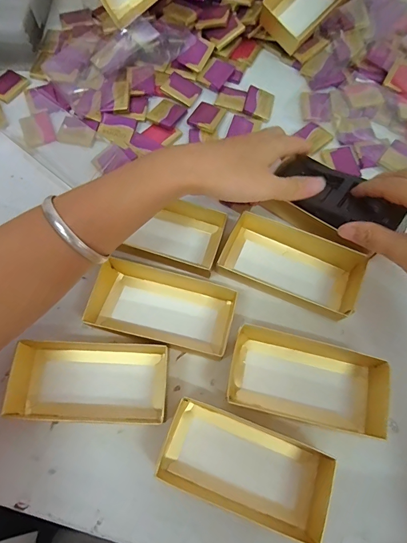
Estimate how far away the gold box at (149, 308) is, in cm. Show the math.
Opposite edges: (92, 288), (231, 325)
Real size ≈ 12.8 cm
Size in pixels = √((231 − 92)² + (325 − 288)²) = 144 px
Focal length ≈ 330 px
Depth = focal length × real size / size in pixels = 330 × 12.8 / 144 = 29.3 cm
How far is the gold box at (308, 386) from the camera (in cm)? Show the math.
Opposite edges: (230, 362), (389, 401)
Real size ≈ 13.0 cm
Size in pixels = √((389 − 230)² + (401 − 362)²) = 164 px
Depth = focal length × real size / size in pixels = 330 × 13.0 / 164 = 26.2 cm
